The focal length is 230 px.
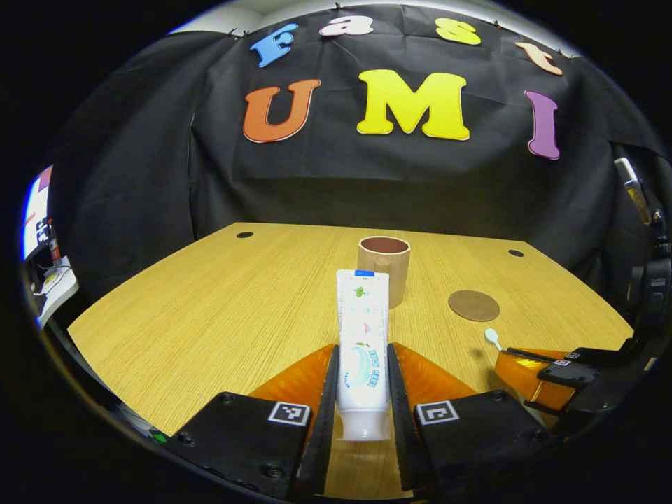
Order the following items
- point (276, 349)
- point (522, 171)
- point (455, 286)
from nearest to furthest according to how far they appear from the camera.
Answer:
point (276, 349) → point (455, 286) → point (522, 171)

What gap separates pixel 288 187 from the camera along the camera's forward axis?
0.671 m

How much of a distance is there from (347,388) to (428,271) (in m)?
0.344

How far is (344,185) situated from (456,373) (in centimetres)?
59.2

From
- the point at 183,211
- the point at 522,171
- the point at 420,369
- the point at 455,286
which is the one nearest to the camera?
the point at 420,369

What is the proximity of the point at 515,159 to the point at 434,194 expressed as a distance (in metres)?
0.309

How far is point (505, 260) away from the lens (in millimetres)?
429

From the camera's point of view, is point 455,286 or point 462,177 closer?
point 455,286

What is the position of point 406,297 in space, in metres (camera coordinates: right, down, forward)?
(0.106, 0.078, 0.321)

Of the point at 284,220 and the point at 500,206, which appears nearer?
the point at 500,206

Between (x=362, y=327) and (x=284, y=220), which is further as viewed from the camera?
(x=284, y=220)

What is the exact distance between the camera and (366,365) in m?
0.113

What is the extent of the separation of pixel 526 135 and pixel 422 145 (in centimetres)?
36.4

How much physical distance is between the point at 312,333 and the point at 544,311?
1.217 feet

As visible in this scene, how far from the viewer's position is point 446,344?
0.715ft

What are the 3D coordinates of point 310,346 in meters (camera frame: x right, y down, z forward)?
(-0.032, 0.121, 0.232)

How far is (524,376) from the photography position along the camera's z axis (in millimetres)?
106

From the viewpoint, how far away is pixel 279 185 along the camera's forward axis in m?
0.673

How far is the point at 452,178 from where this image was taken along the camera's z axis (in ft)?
1.763

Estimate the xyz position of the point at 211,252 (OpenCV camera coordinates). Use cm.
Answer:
(-31.1, -0.1, 49.7)

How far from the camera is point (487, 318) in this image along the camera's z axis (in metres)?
0.251

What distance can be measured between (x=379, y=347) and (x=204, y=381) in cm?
19.3

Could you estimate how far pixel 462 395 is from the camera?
0.070 m
